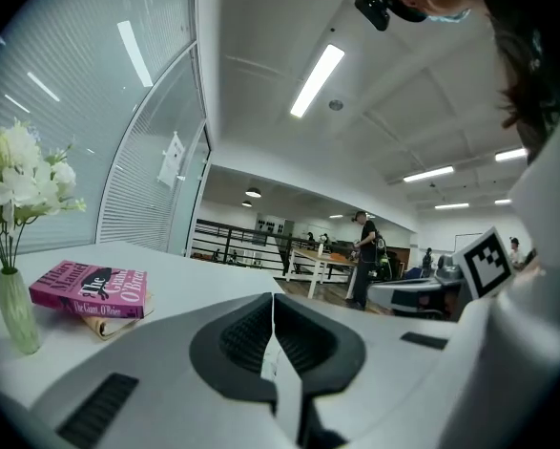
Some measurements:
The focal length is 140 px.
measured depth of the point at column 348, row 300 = 250.9 cm
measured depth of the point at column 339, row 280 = 376.3 cm
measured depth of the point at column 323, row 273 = 332.4 cm
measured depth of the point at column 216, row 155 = 258.6 cm
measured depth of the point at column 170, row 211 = 137.4 cm
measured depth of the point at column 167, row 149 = 98.6 cm
